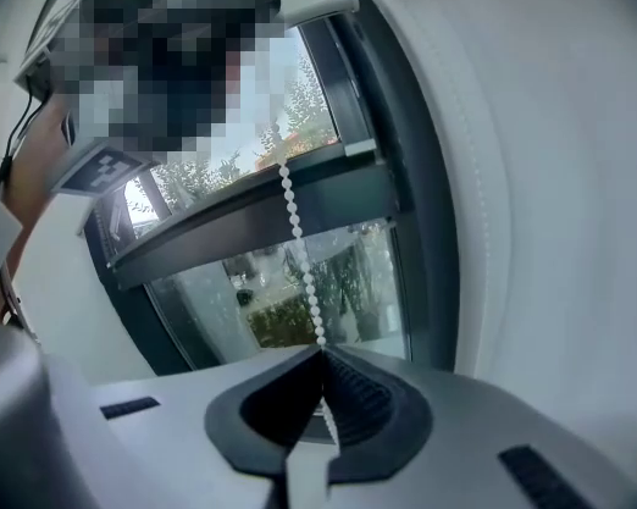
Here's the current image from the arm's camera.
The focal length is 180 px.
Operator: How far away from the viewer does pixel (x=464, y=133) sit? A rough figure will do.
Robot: 9 centimeters
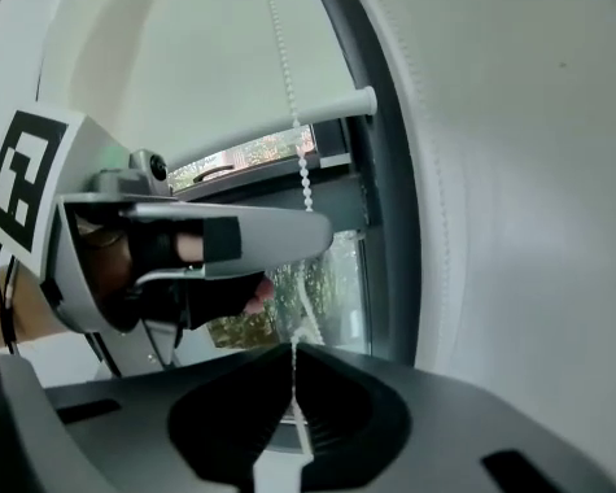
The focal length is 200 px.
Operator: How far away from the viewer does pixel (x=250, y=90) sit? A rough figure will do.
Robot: 15 centimeters
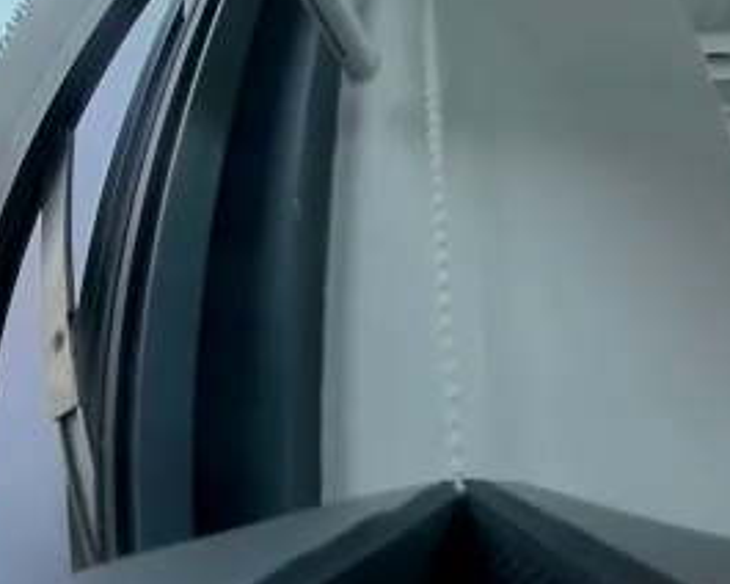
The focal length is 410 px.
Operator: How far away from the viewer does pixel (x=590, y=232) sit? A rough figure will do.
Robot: 18 centimeters
